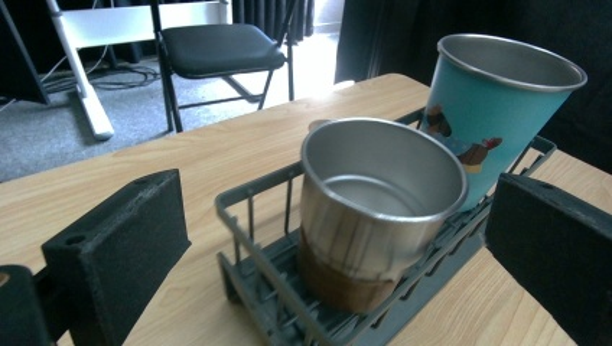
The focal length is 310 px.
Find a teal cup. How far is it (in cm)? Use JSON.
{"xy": [504, 82], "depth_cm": 16.6}
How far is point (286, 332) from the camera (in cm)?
18.3
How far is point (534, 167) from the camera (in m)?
0.21
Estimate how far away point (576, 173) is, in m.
0.38
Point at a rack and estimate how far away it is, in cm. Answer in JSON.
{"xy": [257, 293], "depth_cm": 19.0}
